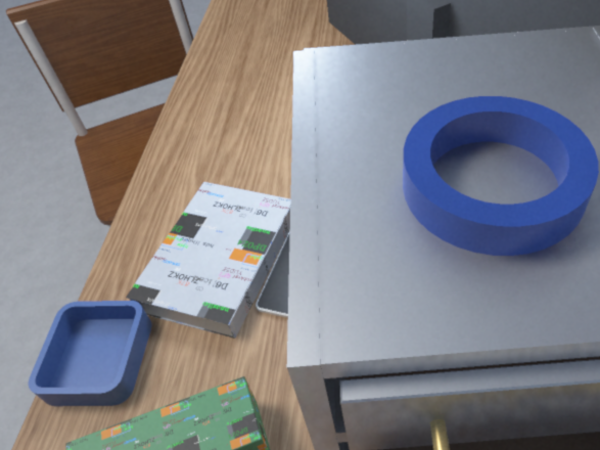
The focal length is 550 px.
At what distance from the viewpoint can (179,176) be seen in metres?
0.915

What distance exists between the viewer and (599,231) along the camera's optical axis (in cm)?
28.1

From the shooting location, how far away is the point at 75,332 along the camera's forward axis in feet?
2.425

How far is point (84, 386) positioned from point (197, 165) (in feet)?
1.277

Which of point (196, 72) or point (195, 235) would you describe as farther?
point (196, 72)

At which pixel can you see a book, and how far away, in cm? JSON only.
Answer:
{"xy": [215, 259], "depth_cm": 74.6}

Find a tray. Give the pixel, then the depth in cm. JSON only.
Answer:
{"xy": [91, 354], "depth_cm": 71.5}

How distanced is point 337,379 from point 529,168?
17.7cm

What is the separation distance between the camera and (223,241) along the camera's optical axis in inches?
30.10

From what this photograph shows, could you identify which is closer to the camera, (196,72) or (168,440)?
(168,440)

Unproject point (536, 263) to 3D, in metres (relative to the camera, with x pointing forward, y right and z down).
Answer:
(0.273, 0.123, 0.020)

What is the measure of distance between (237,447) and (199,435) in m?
0.042

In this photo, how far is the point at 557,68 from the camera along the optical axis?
14.87 inches

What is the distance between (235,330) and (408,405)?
45.8 centimetres

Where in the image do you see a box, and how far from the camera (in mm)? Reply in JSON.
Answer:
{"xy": [176, 443], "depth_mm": 555}

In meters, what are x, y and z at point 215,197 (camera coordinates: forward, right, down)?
(0.822, -0.123, -0.040)

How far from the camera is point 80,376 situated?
0.696 meters

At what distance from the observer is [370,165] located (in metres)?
0.336

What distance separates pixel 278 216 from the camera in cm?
78.2
